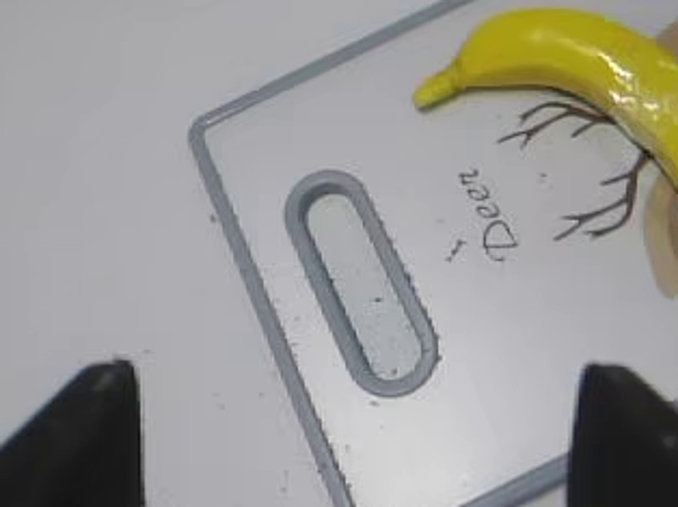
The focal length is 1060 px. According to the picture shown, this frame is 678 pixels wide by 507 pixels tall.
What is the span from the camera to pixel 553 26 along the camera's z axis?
452 millimetres

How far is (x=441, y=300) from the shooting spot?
458 millimetres

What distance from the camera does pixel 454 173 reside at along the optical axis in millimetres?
475

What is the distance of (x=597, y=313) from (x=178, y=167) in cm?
20.9

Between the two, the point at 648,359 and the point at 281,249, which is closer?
the point at 648,359

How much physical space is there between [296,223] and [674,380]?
174 mm

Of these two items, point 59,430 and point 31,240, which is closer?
point 59,430

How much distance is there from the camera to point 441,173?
47.6cm

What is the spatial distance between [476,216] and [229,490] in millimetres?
157

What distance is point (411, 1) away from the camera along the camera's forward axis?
514 millimetres

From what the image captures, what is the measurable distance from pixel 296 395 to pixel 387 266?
0.07m

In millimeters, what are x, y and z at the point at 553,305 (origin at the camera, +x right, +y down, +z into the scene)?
(90, 21, 446)

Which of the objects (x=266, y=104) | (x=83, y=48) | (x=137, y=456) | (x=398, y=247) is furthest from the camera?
(x=83, y=48)

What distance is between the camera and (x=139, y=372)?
0.48 metres

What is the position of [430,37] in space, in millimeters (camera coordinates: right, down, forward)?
(44, -103, 500)

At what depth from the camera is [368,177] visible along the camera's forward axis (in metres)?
0.48

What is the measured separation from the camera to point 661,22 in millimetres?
475

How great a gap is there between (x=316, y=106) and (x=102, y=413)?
0.41 m

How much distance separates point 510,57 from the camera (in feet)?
1.50

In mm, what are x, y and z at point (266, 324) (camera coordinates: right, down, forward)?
(-32, 31, 473)

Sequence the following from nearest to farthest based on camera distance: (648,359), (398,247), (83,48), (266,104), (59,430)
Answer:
(59,430), (648,359), (398,247), (266,104), (83,48)

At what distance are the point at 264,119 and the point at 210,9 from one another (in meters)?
0.08

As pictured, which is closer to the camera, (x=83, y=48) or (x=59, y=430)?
(x=59, y=430)
